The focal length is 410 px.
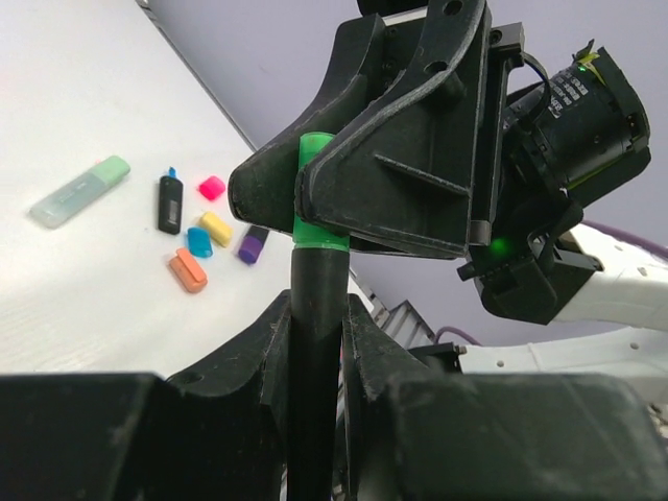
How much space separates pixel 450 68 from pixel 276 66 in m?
0.648

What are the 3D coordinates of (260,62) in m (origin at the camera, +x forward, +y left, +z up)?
(0.715, 0.135, 0.342)

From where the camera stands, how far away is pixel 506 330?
68.7cm

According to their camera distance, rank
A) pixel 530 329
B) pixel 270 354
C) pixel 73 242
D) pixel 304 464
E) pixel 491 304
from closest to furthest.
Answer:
pixel 270 354 → pixel 304 464 → pixel 491 304 → pixel 73 242 → pixel 530 329

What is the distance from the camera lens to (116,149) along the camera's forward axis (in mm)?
455

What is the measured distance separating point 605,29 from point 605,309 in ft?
1.379

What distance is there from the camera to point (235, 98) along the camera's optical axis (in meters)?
0.752

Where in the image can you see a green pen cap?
(310,153)

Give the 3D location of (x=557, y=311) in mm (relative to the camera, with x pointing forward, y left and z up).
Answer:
(279, -152, -38)

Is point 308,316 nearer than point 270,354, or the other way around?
point 270,354

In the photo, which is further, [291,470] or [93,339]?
[93,339]

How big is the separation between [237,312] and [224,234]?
97 mm

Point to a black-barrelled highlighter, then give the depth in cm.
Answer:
(316, 344), 11.5 cm

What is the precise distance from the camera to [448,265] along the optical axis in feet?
2.260

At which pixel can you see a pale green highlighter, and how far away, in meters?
(80, 191), 0.372 meters

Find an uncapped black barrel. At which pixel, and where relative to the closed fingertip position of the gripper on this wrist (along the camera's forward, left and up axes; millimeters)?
[170,200], offset (300, 178, 77)

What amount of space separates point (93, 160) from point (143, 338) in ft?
0.675

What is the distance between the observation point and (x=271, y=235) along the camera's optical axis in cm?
57.7

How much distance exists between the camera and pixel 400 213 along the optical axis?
0.129 metres

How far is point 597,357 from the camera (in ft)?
1.175

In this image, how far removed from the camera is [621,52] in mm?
513
